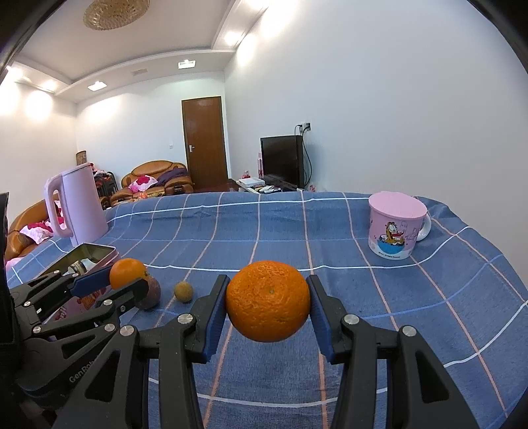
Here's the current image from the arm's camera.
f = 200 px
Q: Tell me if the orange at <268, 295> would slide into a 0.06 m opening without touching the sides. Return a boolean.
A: True
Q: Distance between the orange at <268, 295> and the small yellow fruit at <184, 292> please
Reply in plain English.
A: The small yellow fruit at <184, 292> lies at a distance from the orange at <268, 295> of about 0.170 m.
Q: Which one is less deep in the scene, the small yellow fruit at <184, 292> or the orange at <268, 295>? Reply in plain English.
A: In the comparison between the small yellow fruit at <184, 292> and the orange at <268, 295>, the closer to the camera is the orange.
